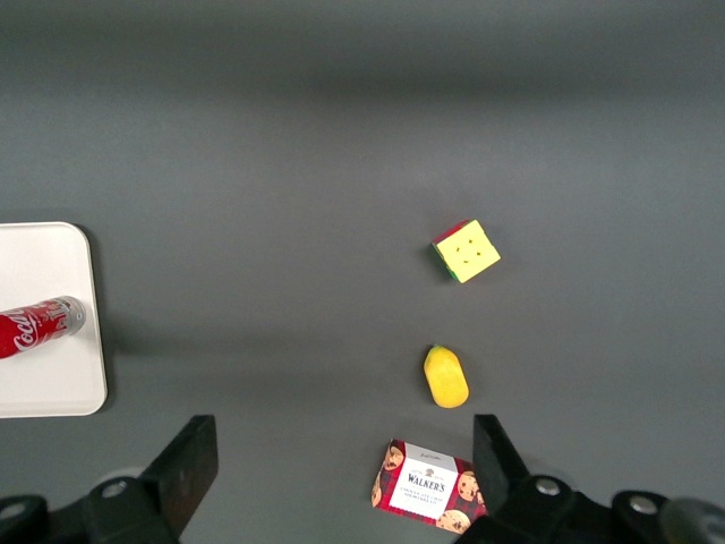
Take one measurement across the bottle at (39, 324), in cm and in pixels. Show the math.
Actual size ~ 4.6 cm
Opposite edges: (35, 305), (44, 341)
Apparent size = sqrt((44 - 35)**2 + (341 - 305)**2) = 37 px
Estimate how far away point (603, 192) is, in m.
0.569
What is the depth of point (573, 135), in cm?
56.0
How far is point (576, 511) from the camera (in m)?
0.090
